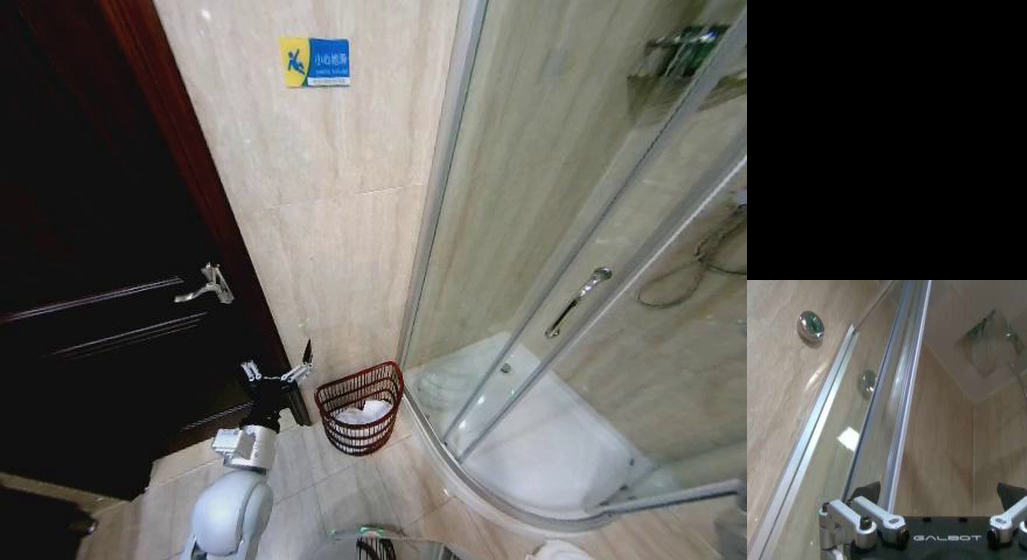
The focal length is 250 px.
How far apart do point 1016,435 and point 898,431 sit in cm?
103.1

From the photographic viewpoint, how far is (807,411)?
820 mm

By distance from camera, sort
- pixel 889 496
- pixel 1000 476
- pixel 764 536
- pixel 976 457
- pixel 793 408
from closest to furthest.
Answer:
1. pixel 889 496
2. pixel 764 536
3. pixel 793 408
4. pixel 1000 476
5. pixel 976 457

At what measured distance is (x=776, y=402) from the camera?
76.8 centimetres

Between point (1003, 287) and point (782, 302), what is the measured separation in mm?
937

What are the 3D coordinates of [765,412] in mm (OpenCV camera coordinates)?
(-331, -17, 741)

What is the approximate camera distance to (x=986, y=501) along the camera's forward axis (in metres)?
1.174

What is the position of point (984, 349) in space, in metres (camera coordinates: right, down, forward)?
(0.414, -0.223, 0.976)

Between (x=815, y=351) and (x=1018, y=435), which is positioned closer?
(x=815, y=351)

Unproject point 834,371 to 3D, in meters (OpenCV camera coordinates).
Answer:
(-0.179, -0.128, 0.890)

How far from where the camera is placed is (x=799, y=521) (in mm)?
687

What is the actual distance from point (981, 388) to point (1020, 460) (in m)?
0.468

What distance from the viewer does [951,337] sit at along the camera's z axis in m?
1.300

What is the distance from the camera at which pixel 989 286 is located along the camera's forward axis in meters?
1.088

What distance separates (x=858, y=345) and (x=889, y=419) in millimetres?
627

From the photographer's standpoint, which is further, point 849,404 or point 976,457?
point 976,457

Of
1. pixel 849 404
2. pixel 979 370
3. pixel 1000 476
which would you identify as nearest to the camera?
pixel 849 404

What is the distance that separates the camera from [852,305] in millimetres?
1103

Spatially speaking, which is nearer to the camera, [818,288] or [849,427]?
[849,427]

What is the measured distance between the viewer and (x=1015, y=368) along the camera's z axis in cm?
129.9

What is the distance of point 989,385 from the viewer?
4.687 ft

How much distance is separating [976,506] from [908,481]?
1.486ft

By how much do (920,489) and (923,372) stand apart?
1.622 ft
